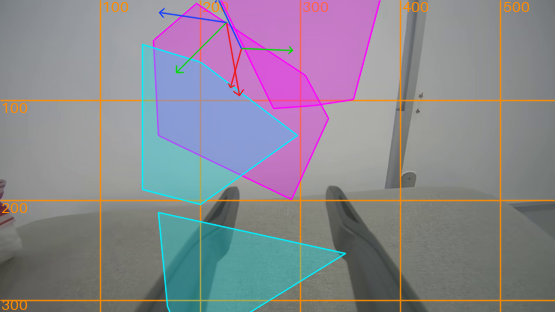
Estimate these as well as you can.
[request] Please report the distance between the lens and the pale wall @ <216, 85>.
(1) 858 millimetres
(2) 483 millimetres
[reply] (2) 483 millimetres
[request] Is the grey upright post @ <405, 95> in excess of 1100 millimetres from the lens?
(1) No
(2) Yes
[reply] (1) No
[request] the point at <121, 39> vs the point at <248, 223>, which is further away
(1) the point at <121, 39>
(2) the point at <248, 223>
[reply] (1) the point at <121, 39>
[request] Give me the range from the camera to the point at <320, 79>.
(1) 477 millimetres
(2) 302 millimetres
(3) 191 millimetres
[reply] (1) 477 millimetres
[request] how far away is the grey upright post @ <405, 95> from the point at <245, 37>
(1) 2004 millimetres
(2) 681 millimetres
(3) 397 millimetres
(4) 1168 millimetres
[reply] (3) 397 millimetres
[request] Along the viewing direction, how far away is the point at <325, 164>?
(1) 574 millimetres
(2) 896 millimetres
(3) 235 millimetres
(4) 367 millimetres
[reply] (1) 574 millimetres
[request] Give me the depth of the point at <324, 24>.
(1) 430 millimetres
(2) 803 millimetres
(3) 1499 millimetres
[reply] (1) 430 millimetres
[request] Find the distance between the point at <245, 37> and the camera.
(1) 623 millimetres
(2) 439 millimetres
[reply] (2) 439 millimetres
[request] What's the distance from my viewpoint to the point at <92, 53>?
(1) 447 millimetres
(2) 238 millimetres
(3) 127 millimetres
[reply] (1) 447 millimetres
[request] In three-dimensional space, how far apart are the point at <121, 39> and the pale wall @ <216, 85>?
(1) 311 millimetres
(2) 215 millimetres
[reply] (2) 215 millimetres
